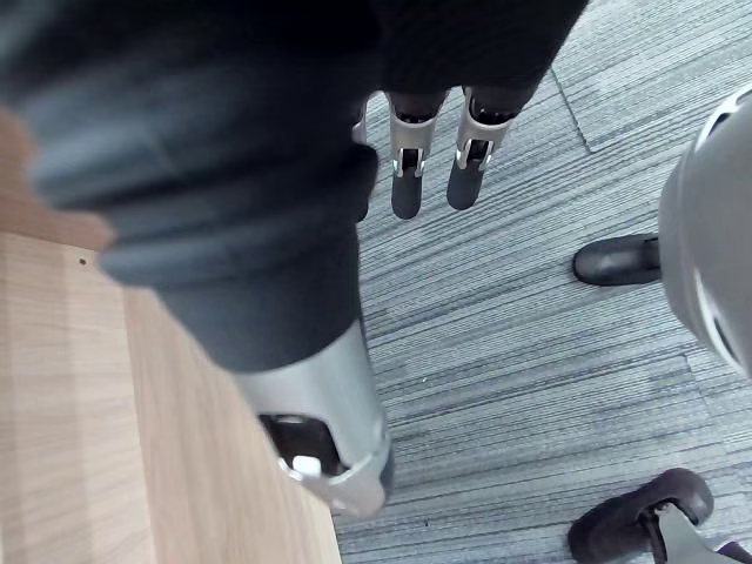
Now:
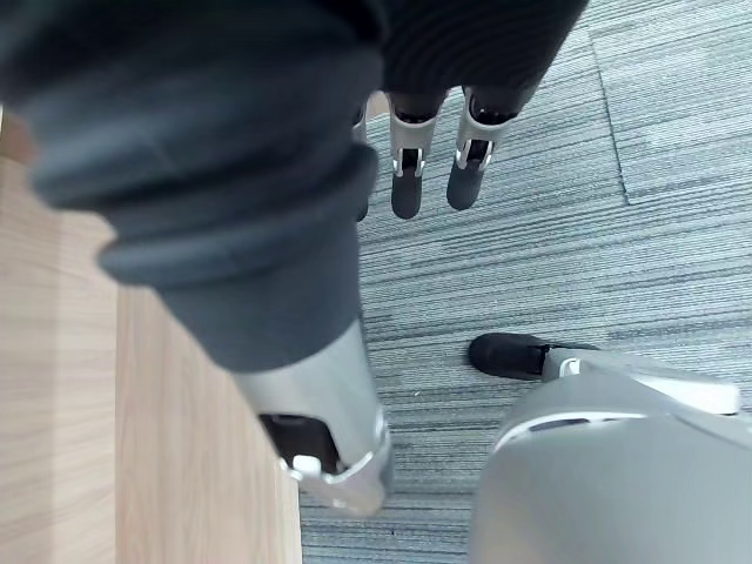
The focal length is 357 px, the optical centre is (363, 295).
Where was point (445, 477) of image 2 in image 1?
[468, 457]
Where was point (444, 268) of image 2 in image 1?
[428, 253]
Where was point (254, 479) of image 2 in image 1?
[281, 494]
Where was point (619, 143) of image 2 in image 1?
[570, 98]
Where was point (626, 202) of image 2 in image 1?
[589, 151]
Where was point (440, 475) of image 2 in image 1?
[462, 456]
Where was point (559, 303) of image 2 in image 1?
[544, 262]
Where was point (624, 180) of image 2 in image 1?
[582, 131]
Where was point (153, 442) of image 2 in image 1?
[180, 476]
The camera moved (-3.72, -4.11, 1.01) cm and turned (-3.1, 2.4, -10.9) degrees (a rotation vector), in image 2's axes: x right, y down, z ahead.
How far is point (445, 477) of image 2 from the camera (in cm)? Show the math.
In image 1: (468, 457)
Lens distortion: small
Without the rotation = (468, 457) rotated by (3.1, -2.4, 10.9) degrees = (420, 448)
Parallax in y = 448 - 477 = -29 px
Pixels from centre = 448 - 295 = 153 px
Depth = (focal length * move down - pixels from centre * move ahead) / parallax = (357 * (-4.11) - 153 * 1.01) / (-29) = (-1467.27 - 154.53) / (-29) = -1621.8 / (-29) = 55.9 cm
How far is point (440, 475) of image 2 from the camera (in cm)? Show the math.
In image 1: (462, 456)
Lens distortion: small
Without the rotation = (462, 456) rotated by (3.1, -2.4, 10.9) degrees = (415, 446)
Parallax in y = 446 - 475 = -29 px
Pixels from centre = 446 - 295 = 151 px
Depth = (focal length * move down - pixels from centre * move ahead) / parallax = (357 * (-4.11) - 151 * 1.01) / (-29) = (-1467.27 - 152.51) / (-29) = -1619.78 / (-29) = 55.9 cm
